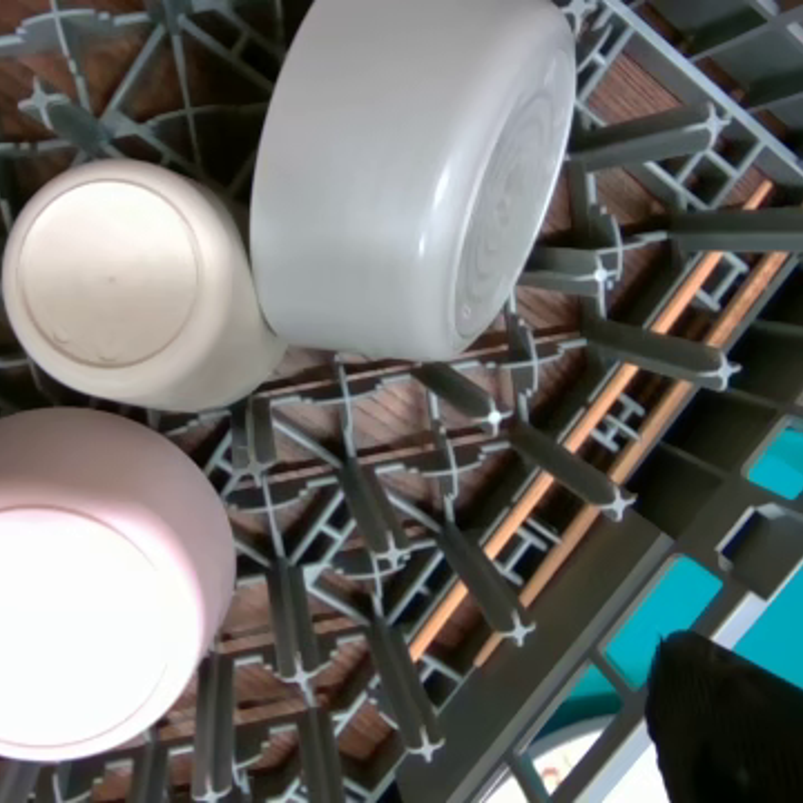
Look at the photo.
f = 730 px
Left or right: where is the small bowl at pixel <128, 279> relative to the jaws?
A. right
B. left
B

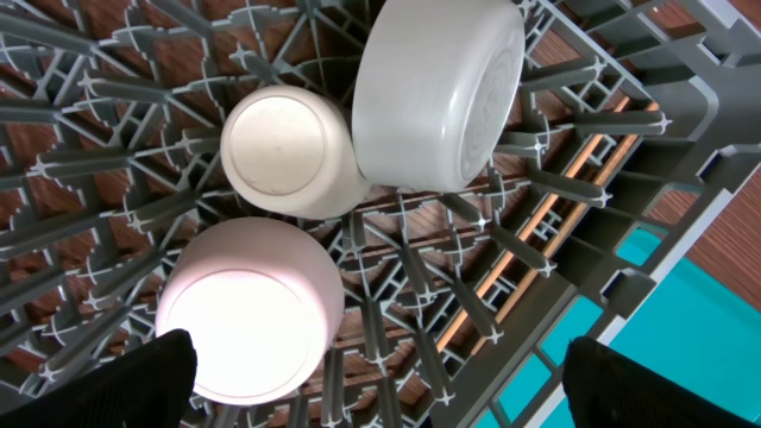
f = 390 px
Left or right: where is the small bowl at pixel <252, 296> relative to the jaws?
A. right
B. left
B

